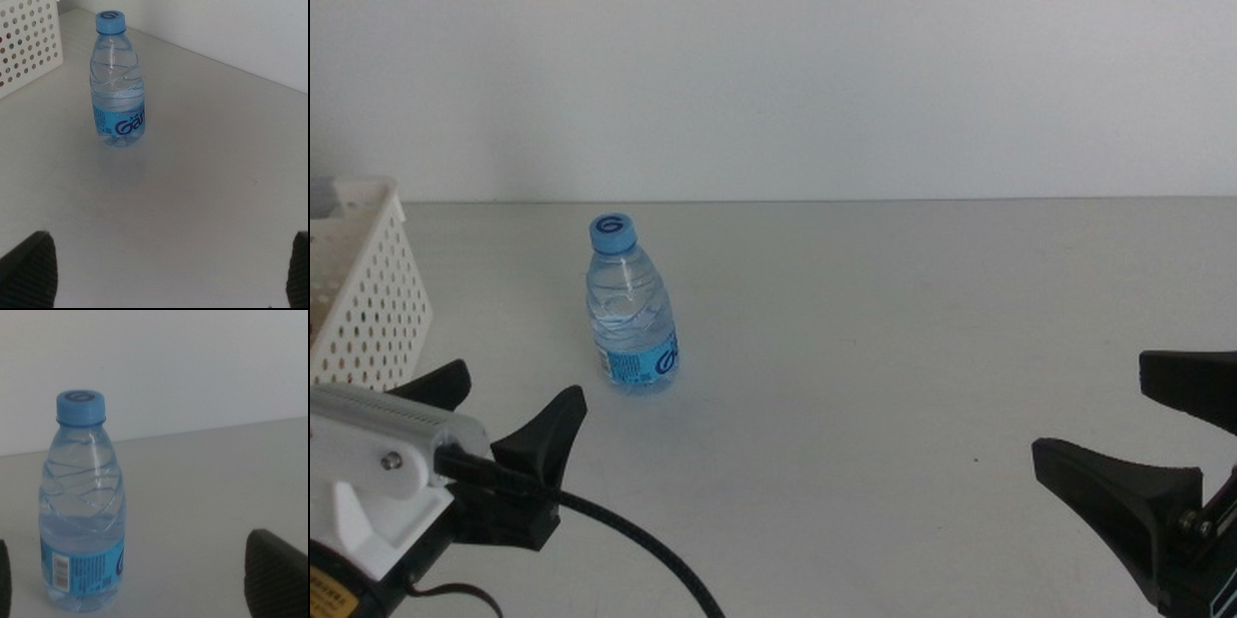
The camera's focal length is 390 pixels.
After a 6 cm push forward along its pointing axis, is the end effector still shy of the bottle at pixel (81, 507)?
yes
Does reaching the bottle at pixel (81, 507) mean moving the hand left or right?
left
